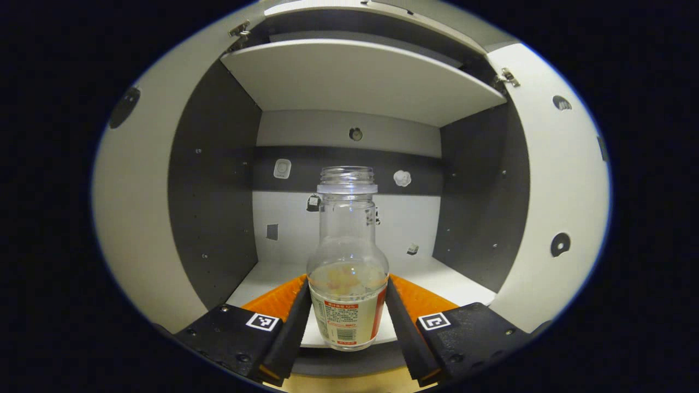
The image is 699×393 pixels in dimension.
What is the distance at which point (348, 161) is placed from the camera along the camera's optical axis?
0.394 meters

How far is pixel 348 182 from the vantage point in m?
0.103

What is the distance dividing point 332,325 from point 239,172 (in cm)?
32.1

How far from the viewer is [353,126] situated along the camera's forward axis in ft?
1.285

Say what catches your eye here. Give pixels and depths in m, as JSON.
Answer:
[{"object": "bottle", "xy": [347, 262], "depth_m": 0.104}]

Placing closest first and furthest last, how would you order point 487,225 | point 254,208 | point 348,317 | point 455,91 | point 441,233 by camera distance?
point 348,317 < point 455,91 < point 487,225 < point 254,208 < point 441,233

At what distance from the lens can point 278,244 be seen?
0.382m

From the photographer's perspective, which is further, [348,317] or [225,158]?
[225,158]

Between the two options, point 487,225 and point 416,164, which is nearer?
point 487,225

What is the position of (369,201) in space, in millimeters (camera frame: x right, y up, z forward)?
(13, -1, 108)

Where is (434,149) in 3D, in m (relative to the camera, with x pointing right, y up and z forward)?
(0.235, 0.154, 0.420)

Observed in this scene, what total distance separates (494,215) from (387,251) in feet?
0.906

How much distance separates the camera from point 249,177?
339mm

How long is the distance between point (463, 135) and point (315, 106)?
36.2 cm

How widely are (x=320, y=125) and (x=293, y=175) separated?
0.496 feet

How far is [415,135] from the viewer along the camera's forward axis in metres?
0.412

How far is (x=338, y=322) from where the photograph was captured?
101 millimetres

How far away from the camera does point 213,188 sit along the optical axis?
0.201 meters
